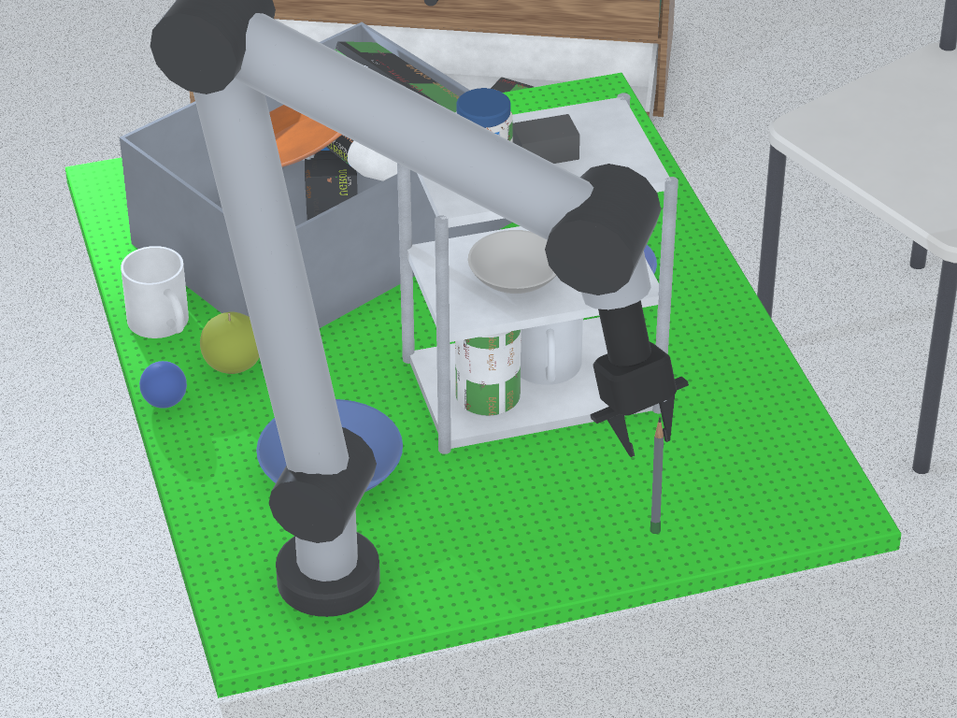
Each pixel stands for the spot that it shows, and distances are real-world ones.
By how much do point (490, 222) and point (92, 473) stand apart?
42.31 inches

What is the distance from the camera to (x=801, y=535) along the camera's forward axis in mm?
2929

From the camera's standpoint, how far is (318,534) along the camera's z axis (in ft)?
9.043

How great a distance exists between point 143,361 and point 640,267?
90.7cm

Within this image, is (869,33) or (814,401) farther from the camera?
(869,33)

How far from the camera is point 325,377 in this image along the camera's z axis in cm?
267.2

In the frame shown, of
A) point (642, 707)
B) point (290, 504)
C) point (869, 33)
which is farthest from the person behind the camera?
point (869, 33)

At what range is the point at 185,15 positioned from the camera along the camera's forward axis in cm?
237.1

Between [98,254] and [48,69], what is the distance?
1783mm

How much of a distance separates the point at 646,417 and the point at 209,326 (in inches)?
21.34

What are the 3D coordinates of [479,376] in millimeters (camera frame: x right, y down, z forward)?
(2, 20, 3021)

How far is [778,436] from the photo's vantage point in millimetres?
3058

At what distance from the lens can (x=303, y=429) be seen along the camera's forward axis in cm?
268.7

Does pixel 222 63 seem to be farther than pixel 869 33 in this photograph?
No

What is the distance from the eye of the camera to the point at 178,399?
3.079m

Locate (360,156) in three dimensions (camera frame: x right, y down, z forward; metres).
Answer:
(-0.152, -0.261, 3.293)

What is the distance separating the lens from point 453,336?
9.618ft

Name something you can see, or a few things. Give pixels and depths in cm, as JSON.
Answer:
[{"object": "pencil", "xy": [657, 480], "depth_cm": 259.6}, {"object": "mug", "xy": [154, 292], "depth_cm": 315.3}]
